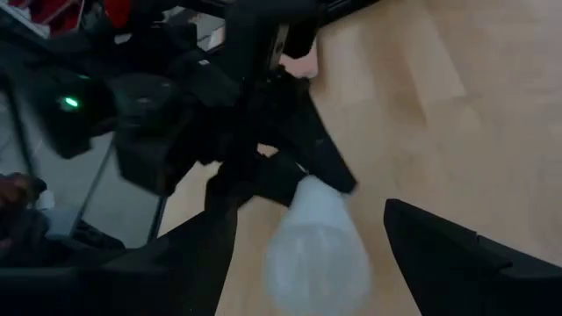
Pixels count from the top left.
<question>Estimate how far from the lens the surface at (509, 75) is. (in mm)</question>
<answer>278 mm</answer>
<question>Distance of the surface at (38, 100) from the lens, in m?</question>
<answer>0.163 m</answer>
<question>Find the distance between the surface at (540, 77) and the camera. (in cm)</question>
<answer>26.3 cm</answer>
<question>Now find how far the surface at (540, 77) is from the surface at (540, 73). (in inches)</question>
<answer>0.2 in</answer>
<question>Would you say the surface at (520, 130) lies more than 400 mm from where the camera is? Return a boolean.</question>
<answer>false</answer>
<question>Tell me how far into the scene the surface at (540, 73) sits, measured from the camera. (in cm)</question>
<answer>26.5 cm</answer>
